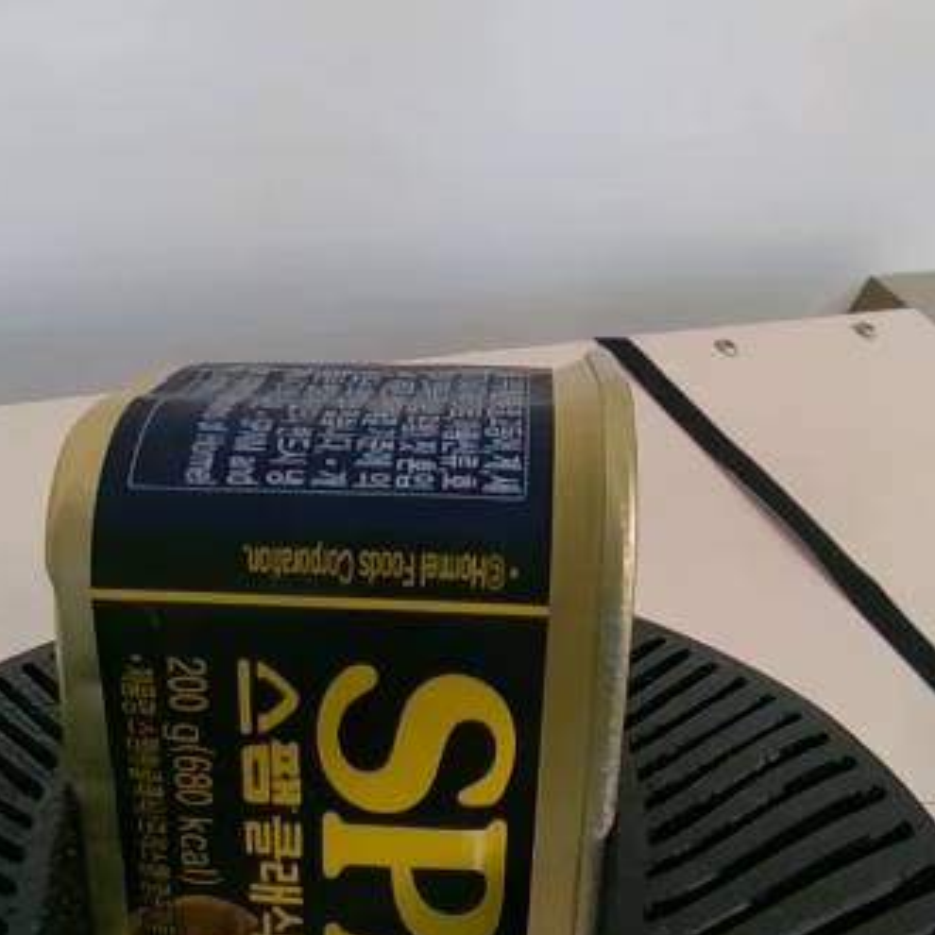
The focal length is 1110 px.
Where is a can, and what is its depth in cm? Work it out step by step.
Position in the image: (341, 576)
Opposite edges: (80, 801), (613, 801)
Apparent size = 613 - 80 = 533 px
Real size: about 4.6 cm
Distance from the camera = focal length * real size / apparent size = 1110 * 4.6 / 533 = 9.6 cm
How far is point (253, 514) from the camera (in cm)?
8.9
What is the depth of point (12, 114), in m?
0.384
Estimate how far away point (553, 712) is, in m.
0.091
